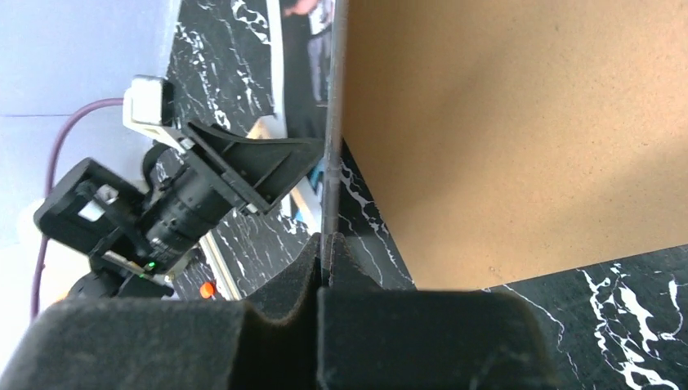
### what is distance between pixel (567, 21) and pixel (633, 68)
In cm, please. No need to be exact.
Approx. 5 cm.

### what is distance between pixel (15, 193) and pixel (39, 63)
In cm, please. No need to be exact.
Approx. 33 cm.

### what is distance between pixel (413, 203) and pixel (303, 314)
In cm, please. No need to be exact.
Approx. 27 cm.

### From the viewpoint of this shot, is pixel (15, 193) under 100 cm away? (Y/N)
Y.

### From this vantage point, how far off is pixel (39, 63), in cm? No need to be exact.
Approx. 53 cm.

### Guess how far pixel (413, 203) is from the lens. In cm, please. No need to be exact.
Approx. 33 cm.

### Depth estimate for pixel (303, 314), please. In cm, please. No need to be exact.
Approx. 7 cm.

